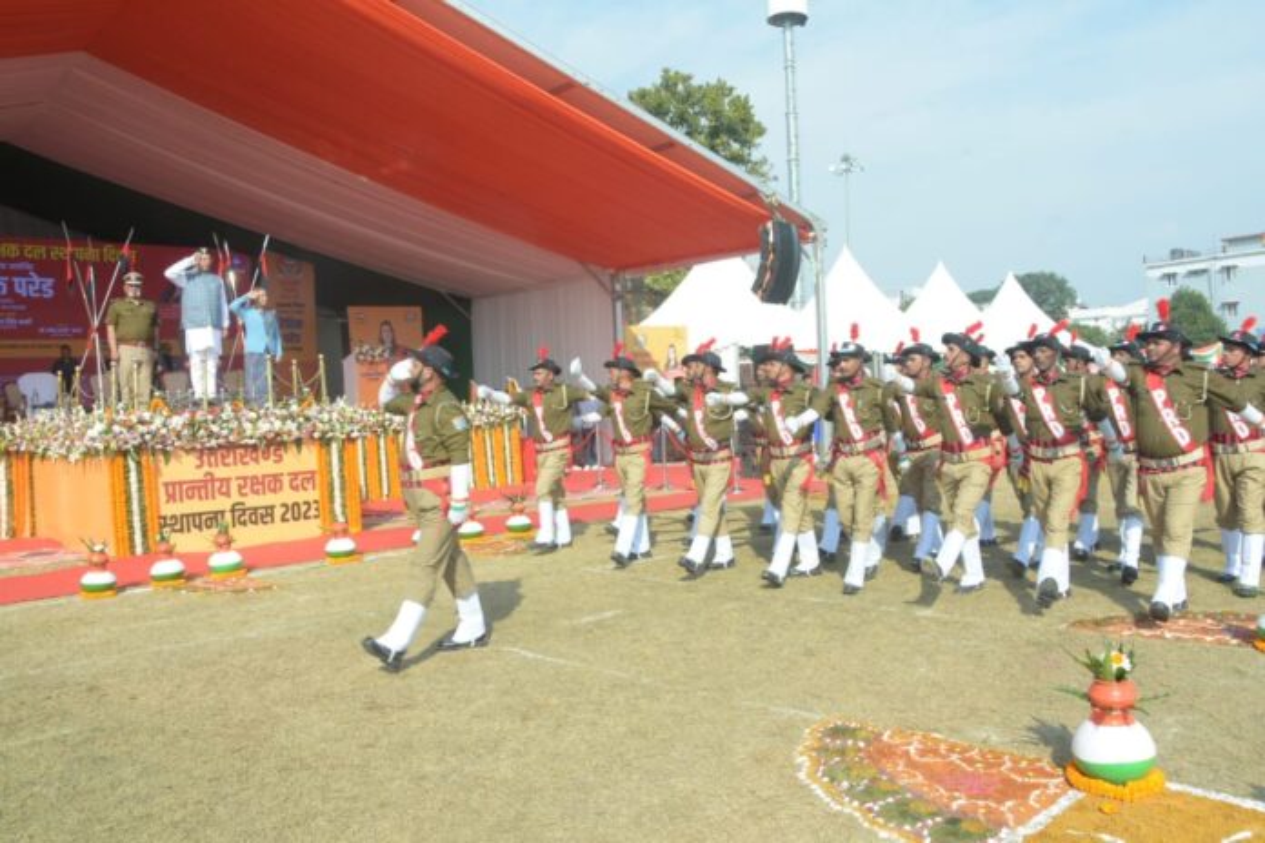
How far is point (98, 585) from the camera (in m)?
8.961
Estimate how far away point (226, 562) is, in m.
9.656
